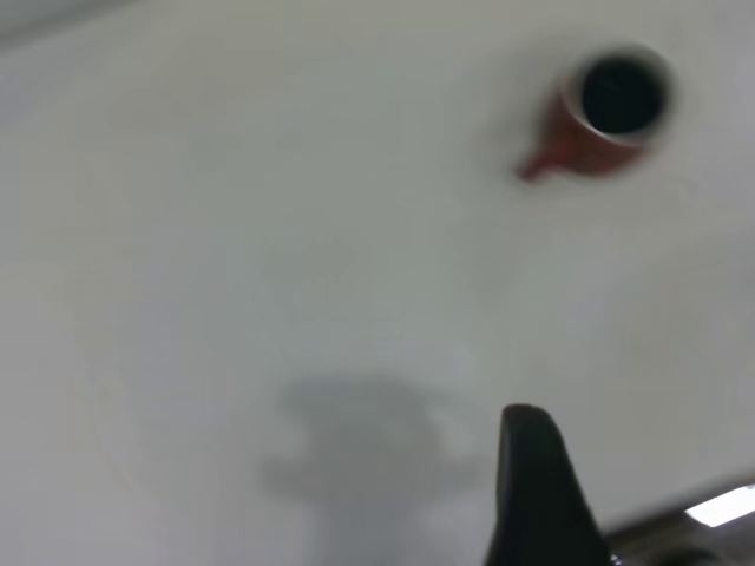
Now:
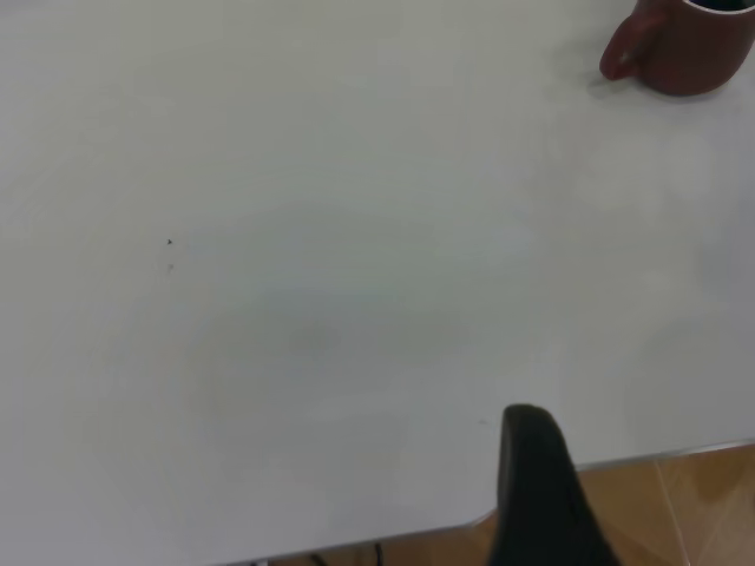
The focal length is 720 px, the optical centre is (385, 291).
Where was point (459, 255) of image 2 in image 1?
[405, 388]
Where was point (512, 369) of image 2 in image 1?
[469, 488]
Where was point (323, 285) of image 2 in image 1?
[292, 444]
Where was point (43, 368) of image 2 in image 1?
out of view
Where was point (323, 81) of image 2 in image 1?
[238, 224]
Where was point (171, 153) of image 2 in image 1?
[116, 337]
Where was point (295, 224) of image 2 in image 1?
[252, 388]
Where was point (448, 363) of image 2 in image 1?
[415, 495]
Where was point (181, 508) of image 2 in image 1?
out of view
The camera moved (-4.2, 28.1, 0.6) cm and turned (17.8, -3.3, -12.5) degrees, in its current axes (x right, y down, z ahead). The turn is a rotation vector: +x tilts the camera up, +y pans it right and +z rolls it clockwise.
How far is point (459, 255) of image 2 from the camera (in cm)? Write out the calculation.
In image 1: (405, 388)
Lens distortion: small
With the camera's turn undone = (405, 388) rotated by (-17.8, 3.3, 12.5) degrees = (401, 640)
Parallax in y = 640 - 255 = 385 px
Pixels from centre = 640 - 291 = 349 px
Depth = (focal length * move down - pixels from centre * move ahead) / parallax = (720 * 28.1 - 349 * 0.6) / 385 = (20232 - 209.4) / 385 = 20022.6 / 385 = 52.0 cm
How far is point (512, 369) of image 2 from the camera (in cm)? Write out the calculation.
In image 1: (469, 488)
Lens distortion: small
With the camera's turn undone = (469, 488) rotated by (-17.8, 3.3, 12.5) degrees = (449, 783)
Parallax in y = 783 - 369 = 414 px
Pixels from centre = 783 - 291 = 492 px
Depth = (focal length * move down - pixels from centre * move ahead) / parallax = (720 * 28.1 - 492 * 0.6) / 414 = (20232 - 295.2) / 414 = 19936.8 / 414 = 48.2 cm
